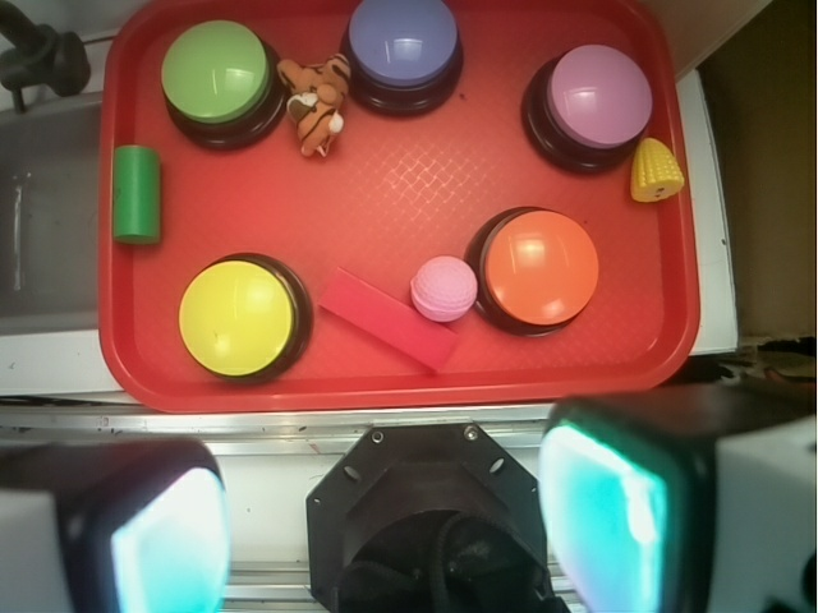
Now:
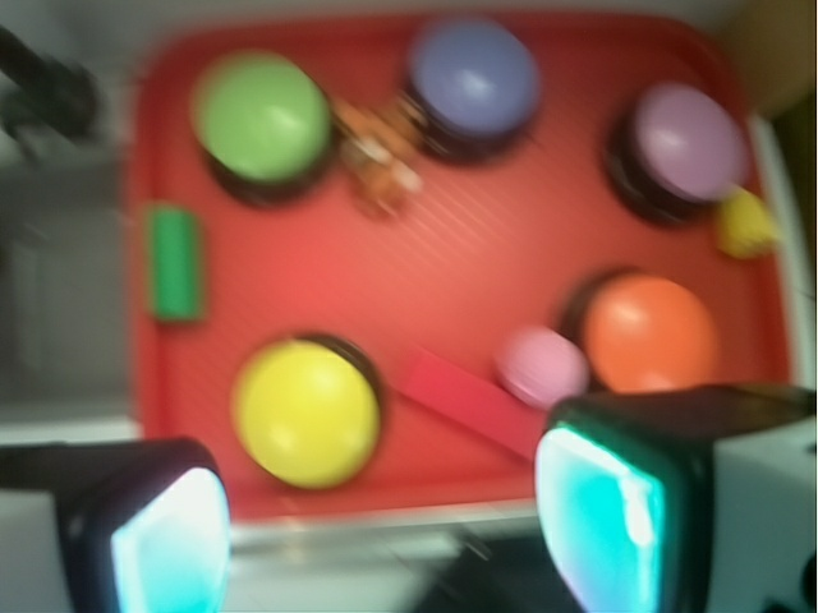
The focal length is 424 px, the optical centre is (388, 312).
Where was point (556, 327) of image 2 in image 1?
[463, 256]
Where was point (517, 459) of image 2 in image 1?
[427, 373]
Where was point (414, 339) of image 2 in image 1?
[341, 266]
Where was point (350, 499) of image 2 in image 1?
[279, 401]
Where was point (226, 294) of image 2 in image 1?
[181, 223]
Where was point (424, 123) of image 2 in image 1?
[354, 74]
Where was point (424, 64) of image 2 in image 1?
[354, 22]
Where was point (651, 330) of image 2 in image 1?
[542, 259]
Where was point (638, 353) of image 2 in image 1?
[529, 278]
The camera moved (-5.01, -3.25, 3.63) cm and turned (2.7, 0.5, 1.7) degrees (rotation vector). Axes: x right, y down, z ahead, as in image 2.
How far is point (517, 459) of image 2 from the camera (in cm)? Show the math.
In image 1: (427, 373)
Lens distortion: small
With the camera's turn undone = (427, 373) rotated by (-2.7, -0.5, -1.7) degrees = (426, 392)
Disparity in x = 426 - 517 = -91 px
Pixels from centre = 426 - 388 = 38 px
Depth = (focal length * move right - pixels from centre * move ahead) / disparity = (424 * (-5.01) - 38 * 3.63) / (-91) = (-2124.24 - 137.94) / (-91) = -2262.18 / (-91) = 24.9 cm
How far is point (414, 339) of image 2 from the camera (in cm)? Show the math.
In image 1: (341, 266)
Lens distortion: small
With the camera's turn undone = (341, 266) rotated by (-2.7, -0.5, -1.7) degrees = (336, 288)
Disparity in x = 336 - 414 = -78 px
Pixels from centre = 336 - 388 = -52 px
Depth = (focal length * move right - pixels from centre * move ahead) / disparity = (424 * (-5.01) - (-52) * 3.63) / (-78) = (-2124.24 - (-188.76)) / (-78) = -1935.48 / (-78) = 24.8 cm
